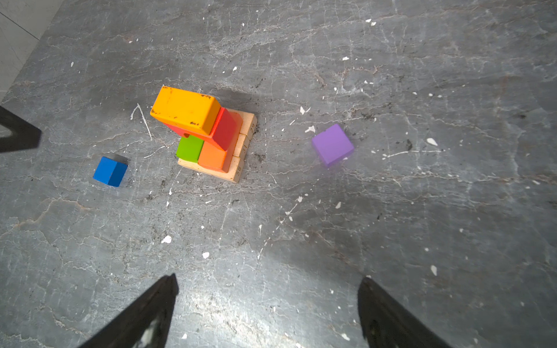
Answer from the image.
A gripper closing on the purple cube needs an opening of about 3.1 cm.
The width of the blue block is 3.3 cm.
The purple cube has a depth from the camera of 18.7 cm.
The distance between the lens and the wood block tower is 17.1 cm.
